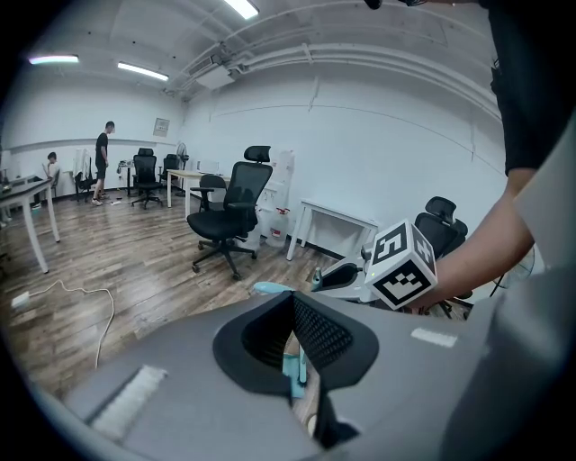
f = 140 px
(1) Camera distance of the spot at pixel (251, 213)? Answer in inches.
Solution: It's roughly 47.3 in from the lens.
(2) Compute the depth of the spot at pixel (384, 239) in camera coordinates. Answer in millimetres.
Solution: It's roughly 165 mm from the lens.
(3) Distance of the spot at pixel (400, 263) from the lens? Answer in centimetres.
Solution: The camera is 11.2 cm from the spot at pixel (400, 263).
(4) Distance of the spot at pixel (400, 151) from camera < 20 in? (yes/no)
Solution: no
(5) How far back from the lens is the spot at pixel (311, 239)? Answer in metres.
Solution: Close to 2.045 m.
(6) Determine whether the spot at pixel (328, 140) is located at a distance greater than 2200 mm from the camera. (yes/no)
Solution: no
